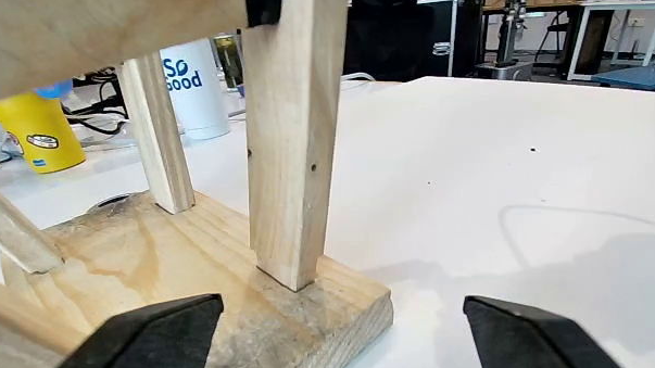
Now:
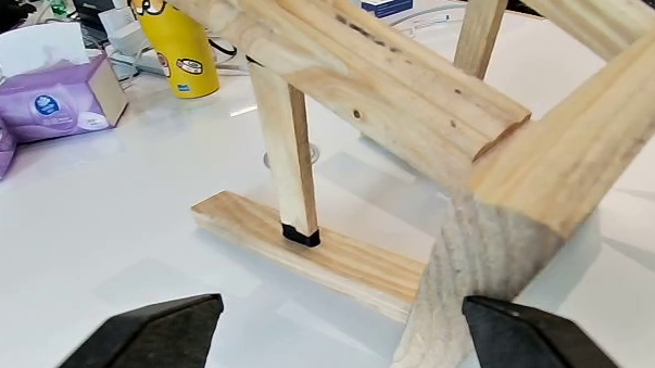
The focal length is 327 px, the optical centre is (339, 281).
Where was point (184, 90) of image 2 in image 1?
[40, 165]
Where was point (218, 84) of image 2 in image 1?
[85, 157]
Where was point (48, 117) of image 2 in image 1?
out of view
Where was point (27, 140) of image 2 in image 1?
out of view
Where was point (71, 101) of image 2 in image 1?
out of view
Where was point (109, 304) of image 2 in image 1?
out of view
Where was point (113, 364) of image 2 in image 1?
on the gripper
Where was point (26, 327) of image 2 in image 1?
out of view
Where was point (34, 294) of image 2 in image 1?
out of view
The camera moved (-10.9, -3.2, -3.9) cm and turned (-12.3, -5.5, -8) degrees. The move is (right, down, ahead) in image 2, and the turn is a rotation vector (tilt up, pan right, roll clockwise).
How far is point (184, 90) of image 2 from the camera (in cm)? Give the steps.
In image 1: (40, 165)
Lens distortion: small
Corrected for the turn = (40, 165) rotated by (12.3, 5.5, 8) degrees = (87, 50)
Shift in x = 87 − 184 = -97 px
Pixels from centre = 87 − 339 = -252 px
Depth = (focal length × move right − pixels from centre × move ahead) / shift = (327 × (-10.9) − (-252) × (-3.9)) / (-97) = (-3564.3 − 982.8) / (-97) = -4547.1 / (-97) = 46.9 cm
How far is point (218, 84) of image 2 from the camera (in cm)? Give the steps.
In image 1: (85, 157)
Lens distortion: small
Corrected for the turn = (85, 157) rotated by (12.3, 5.5, 8) degrees = (130, 45)
Shift in x = 130 − 218 = -88 px
Pixels from centre = 130 − 339 = -209 px
Depth = (focal length × move right − pixels from centre × move ahead) / shift = (327 × (-10.9) − (-209) × (-3.9)) / (-88) = (-3564.3 − 815.1) / (-88) = -4379.4 / (-88) = 49.8 cm
